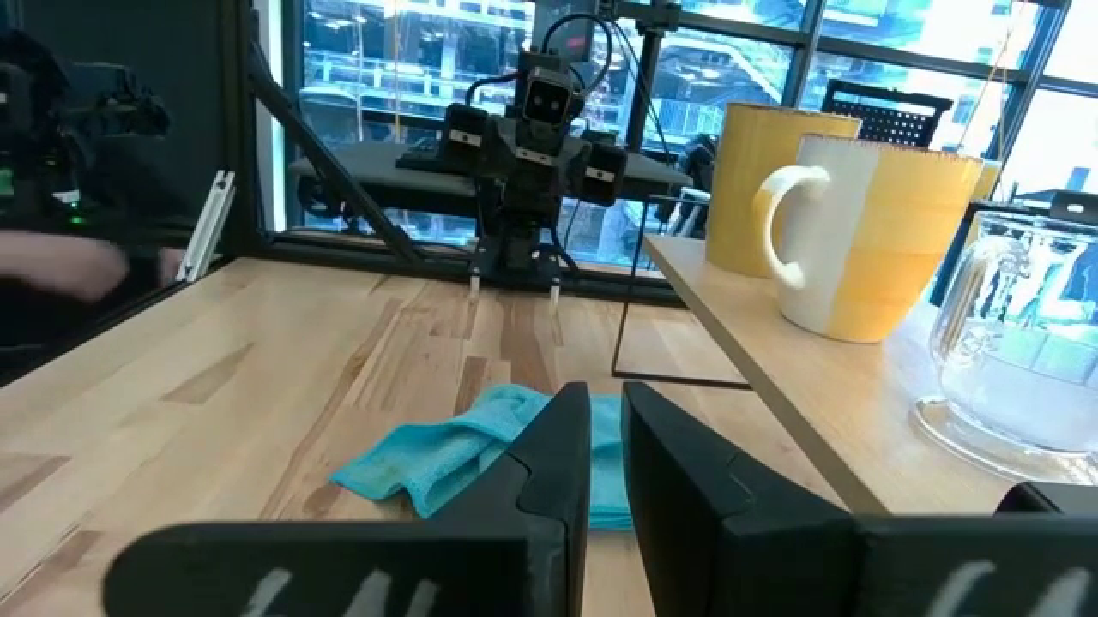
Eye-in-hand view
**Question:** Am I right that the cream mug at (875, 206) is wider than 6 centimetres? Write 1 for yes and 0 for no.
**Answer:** 1

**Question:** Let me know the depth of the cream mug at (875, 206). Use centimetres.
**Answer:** 26.7 centimetres

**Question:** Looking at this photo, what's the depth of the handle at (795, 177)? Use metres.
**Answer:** 0.274 metres

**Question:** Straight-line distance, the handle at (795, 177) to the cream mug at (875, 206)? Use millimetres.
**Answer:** 40 millimetres

